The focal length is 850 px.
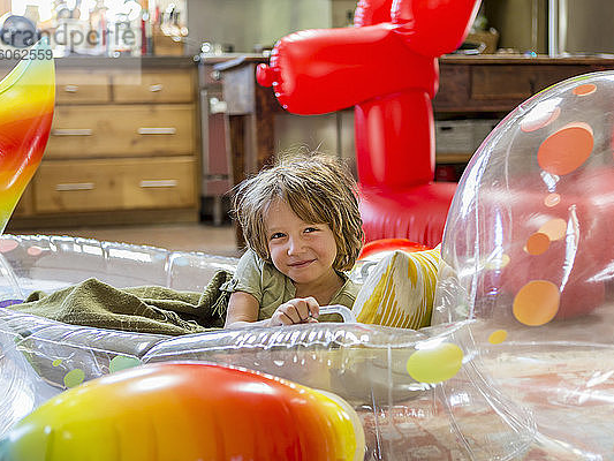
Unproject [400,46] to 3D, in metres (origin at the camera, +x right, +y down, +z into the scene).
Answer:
(0.21, -0.42, 1.92)

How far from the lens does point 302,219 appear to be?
118 centimetres

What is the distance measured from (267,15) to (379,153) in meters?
3.15

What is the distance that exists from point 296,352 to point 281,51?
1.09 m

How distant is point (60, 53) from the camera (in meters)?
4.14

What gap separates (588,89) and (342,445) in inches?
19.0

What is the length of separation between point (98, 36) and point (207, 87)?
78 cm

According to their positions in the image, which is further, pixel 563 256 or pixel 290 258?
pixel 290 258

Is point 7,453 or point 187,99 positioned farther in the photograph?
point 187,99

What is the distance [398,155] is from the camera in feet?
6.52

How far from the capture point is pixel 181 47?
14.5 ft

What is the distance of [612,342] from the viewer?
2.92 ft

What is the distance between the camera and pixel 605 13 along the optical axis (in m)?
4.56

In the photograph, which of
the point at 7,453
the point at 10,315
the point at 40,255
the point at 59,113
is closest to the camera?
the point at 7,453

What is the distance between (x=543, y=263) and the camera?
0.87 m

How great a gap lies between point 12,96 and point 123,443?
2.66ft

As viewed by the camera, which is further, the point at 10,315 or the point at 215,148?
the point at 215,148

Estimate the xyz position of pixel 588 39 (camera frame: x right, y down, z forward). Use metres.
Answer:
(1.54, -1.05, 4.64)

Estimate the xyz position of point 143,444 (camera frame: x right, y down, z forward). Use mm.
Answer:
(-139, 181, 719)

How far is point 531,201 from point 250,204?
449 mm

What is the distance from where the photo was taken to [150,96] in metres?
4.14

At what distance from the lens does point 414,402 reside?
0.88 meters

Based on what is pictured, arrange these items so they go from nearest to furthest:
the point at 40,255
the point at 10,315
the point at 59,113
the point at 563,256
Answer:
1. the point at 563,256
2. the point at 10,315
3. the point at 40,255
4. the point at 59,113
